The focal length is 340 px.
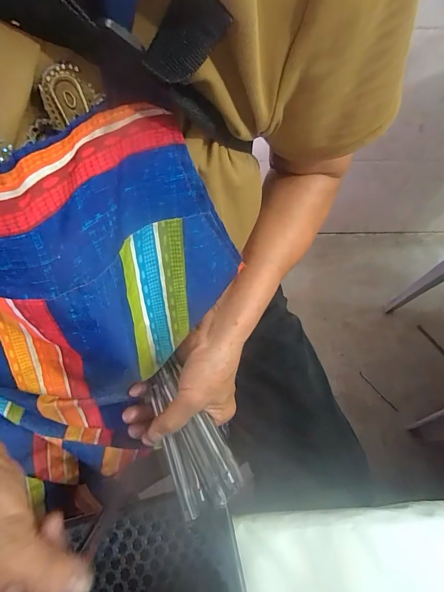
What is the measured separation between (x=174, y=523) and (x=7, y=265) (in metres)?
0.253

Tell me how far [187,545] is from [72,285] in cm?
24.1

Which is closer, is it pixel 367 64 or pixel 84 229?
pixel 84 229

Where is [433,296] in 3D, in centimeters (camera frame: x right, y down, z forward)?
(69.7, 0.4, 111.5)

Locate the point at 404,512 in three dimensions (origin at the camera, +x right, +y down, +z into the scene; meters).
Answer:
(0.194, 0.232, 0.354)

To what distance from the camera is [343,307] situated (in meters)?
1.064

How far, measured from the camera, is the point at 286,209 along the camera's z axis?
0.328 m

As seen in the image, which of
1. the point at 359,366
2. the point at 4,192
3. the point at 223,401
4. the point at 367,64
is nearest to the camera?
the point at 4,192

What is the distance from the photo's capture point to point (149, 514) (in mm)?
287

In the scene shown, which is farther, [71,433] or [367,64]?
[71,433]

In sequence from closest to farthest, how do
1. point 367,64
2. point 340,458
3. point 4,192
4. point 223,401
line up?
point 4,192 < point 367,64 < point 223,401 < point 340,458

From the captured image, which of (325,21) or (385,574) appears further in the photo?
(385,574)

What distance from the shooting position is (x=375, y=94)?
23.5 centimetres

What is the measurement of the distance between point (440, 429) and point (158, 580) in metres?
0.732

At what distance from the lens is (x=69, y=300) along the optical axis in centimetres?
18.1

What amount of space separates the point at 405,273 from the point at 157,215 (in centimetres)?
120.6

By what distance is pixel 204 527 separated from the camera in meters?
0.282

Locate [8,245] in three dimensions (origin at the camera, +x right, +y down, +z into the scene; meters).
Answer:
(-0.087, -0.020, 0.140)

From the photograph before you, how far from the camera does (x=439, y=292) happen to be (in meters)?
1.124

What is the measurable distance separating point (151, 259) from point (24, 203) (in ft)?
0.341

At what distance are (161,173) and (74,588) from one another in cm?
24.2

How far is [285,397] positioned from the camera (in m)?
0.397

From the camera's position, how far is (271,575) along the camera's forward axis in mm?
329
